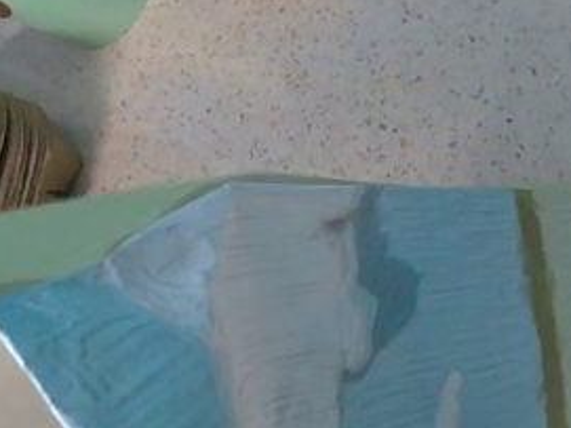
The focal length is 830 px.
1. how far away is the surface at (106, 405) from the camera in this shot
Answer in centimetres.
7.3
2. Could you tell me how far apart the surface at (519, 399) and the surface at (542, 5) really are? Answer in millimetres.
252
